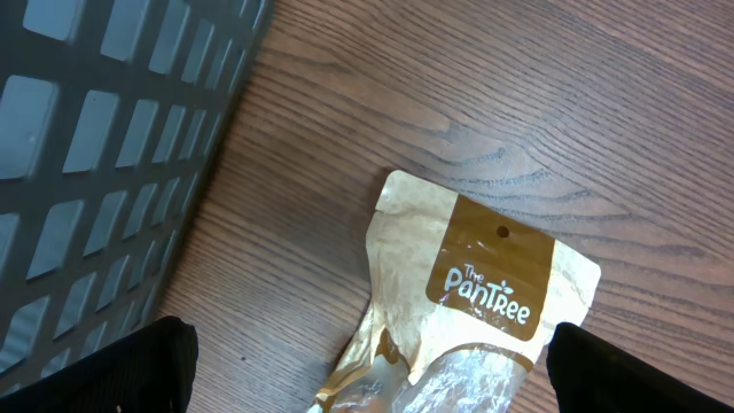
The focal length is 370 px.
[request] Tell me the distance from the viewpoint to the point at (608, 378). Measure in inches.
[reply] 2.9 inches
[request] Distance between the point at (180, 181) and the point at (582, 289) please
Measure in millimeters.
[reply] 244 millimeters
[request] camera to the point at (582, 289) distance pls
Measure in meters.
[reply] 0.233 meters
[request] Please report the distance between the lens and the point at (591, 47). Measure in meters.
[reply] 0.229 meters
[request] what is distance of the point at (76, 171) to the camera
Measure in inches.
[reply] 4.3 inches
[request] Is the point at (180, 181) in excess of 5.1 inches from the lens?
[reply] Yes
